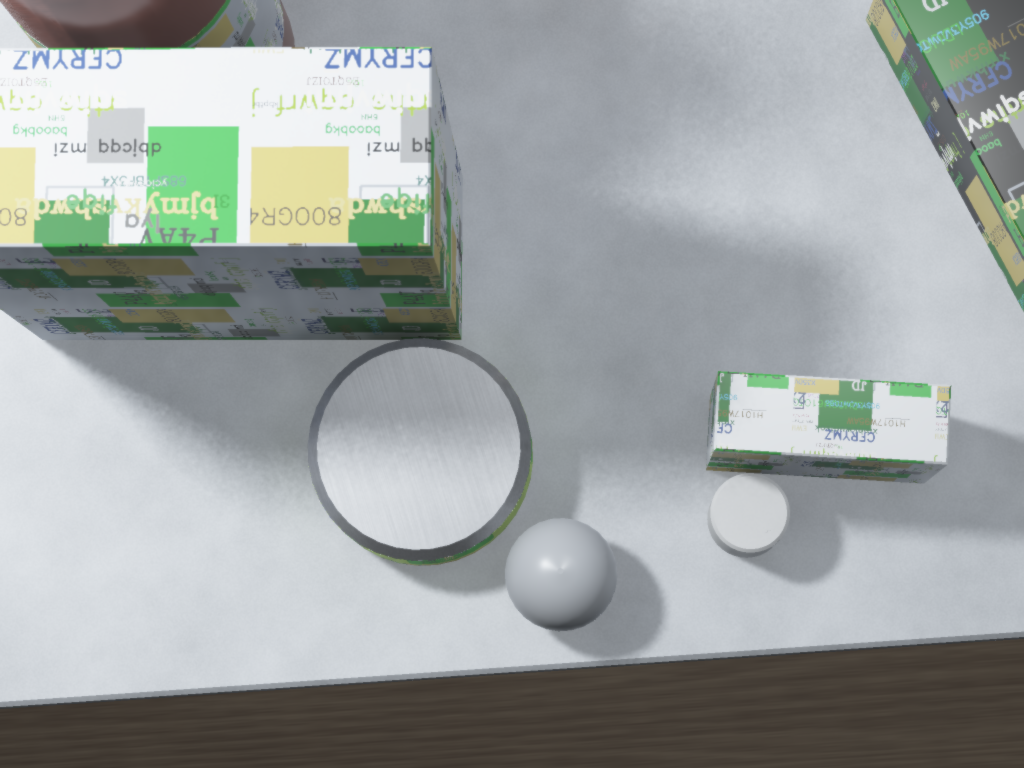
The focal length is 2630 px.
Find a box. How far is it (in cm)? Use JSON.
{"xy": [229, 194], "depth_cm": 84.1}
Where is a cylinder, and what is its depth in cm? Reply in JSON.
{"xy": [748, 515], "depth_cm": 99.0}
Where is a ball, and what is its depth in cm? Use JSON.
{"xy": [561, 574], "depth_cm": 97.7}
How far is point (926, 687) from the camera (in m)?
1.85
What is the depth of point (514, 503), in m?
0.99
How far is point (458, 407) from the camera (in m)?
0.99
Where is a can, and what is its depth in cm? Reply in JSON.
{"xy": [420, 451], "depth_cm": 99.2}
